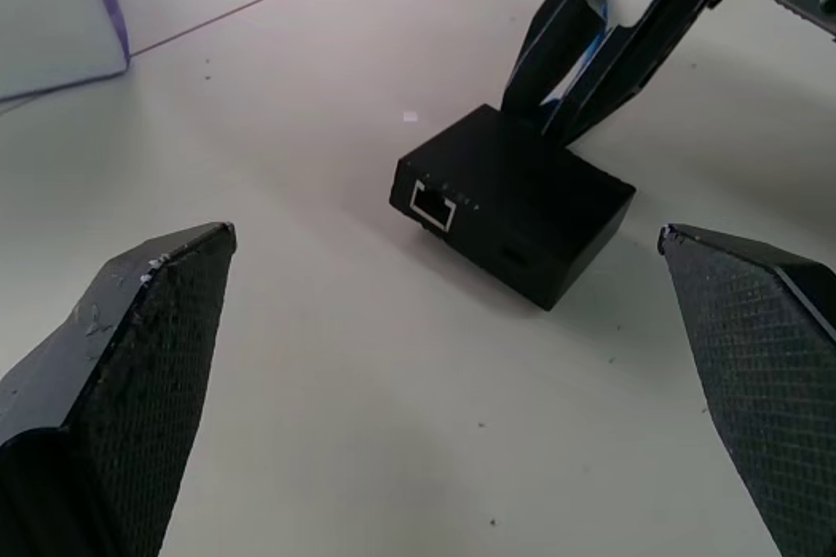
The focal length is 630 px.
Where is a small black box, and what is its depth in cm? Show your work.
Pixel: (512, 200)
Endpoints: (429, 142), (595, 253)
Size in the image = sqrt((595 - 429)^2 + (253 - 142)^2) = 200 px
Real size: about 5.6 cm
Distance from the camera = focal length * real size / size in the image = 630 * 5.6 / 200 = 17.6 cm
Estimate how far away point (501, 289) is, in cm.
17.3
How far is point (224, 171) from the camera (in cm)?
19.9
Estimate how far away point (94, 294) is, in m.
0.071
